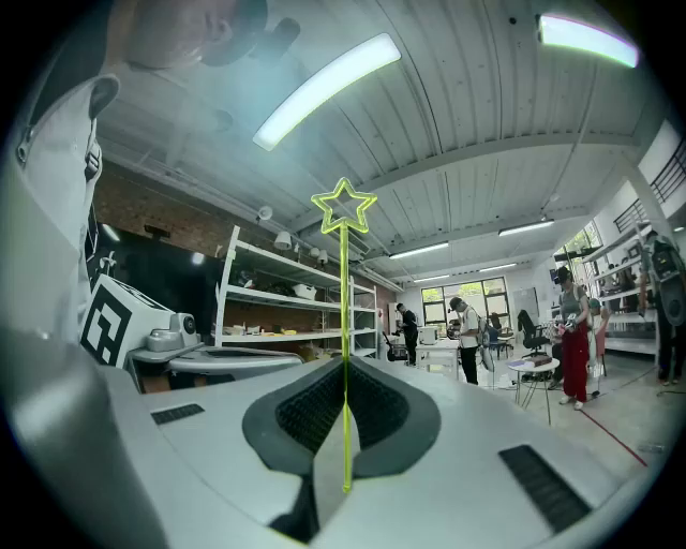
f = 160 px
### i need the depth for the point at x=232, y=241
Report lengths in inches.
52.9

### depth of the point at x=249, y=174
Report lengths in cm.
178.7

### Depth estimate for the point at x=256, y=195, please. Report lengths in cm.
218.8

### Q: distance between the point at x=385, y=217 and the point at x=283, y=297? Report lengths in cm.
221.9

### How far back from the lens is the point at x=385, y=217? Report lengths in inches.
111.1

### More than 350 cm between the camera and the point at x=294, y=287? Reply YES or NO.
NO.

